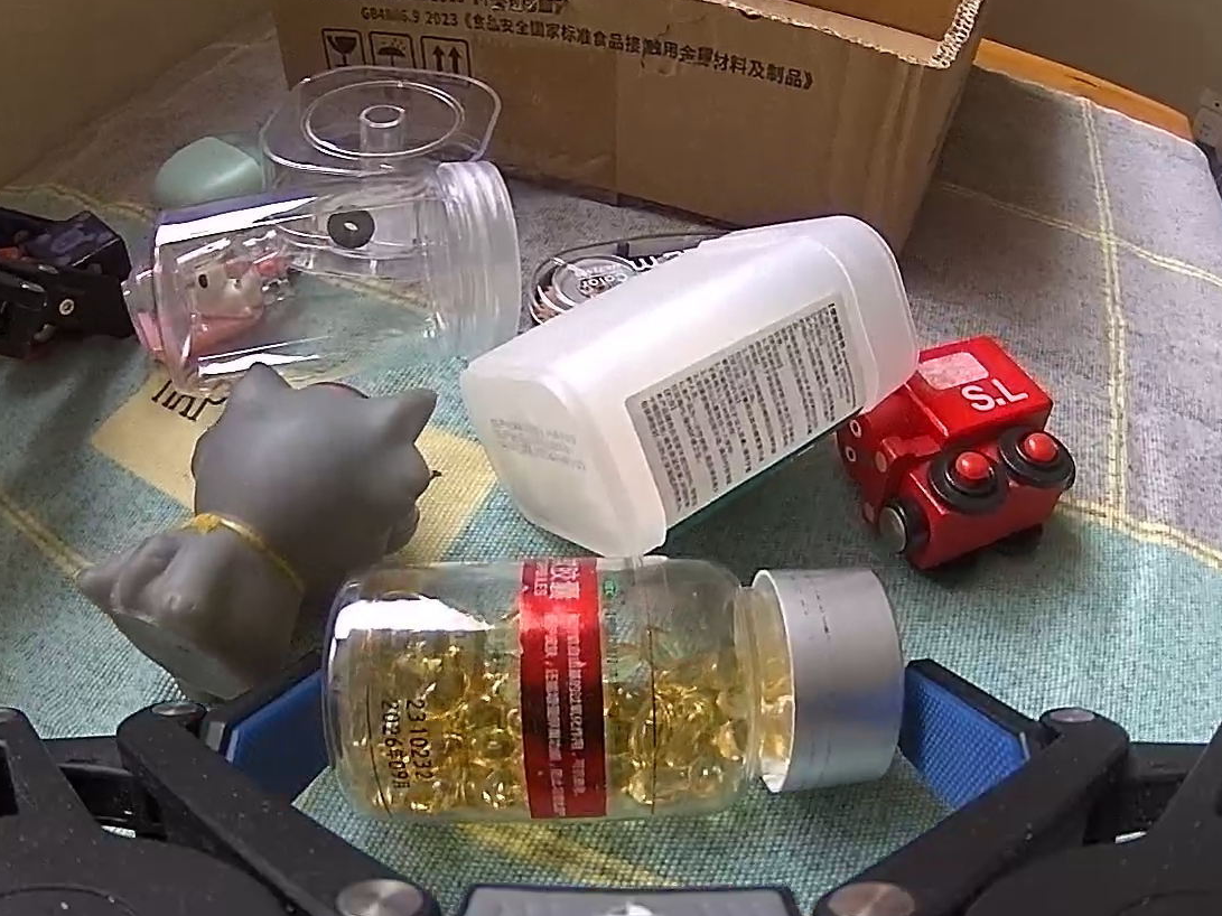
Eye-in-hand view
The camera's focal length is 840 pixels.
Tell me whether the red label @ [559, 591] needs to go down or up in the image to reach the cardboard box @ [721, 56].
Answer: up
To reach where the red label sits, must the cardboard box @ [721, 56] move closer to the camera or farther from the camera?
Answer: closer
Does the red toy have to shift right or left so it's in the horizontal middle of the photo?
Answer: left
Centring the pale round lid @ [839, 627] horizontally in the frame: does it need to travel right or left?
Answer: left
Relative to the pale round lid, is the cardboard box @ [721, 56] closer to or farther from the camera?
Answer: farther
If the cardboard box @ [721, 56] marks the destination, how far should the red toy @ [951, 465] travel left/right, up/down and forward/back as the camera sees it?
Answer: 4.3 centimetres left; 12.2 centimetres up; 5.3 centimetres forward
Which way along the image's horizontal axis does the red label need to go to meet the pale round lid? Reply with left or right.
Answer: right
